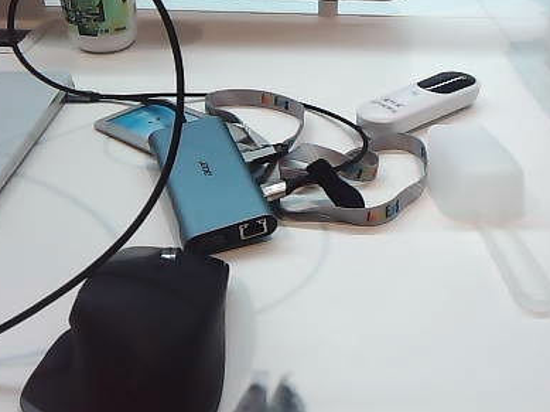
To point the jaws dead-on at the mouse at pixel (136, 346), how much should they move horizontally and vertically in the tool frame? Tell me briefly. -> You'd move 7 cm to the left and 12 cm down.
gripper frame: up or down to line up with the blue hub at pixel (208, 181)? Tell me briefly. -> Move down.
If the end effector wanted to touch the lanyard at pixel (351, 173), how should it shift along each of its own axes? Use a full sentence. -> The gripper should go 2 cm to the right, 16 cm down and 30 cm forward.
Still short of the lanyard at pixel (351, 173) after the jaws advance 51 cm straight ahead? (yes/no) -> No
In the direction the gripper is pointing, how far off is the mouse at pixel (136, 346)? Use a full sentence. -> The along-axis distance from the fingertips to the mouse at pixel (136, 346) works out to 11 cm.
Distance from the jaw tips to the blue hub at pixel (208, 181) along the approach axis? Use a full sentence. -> Projected onto the approach axis, the distance from the fingertips to the blue hub at pixel (208, 181) comes to 26 cm.
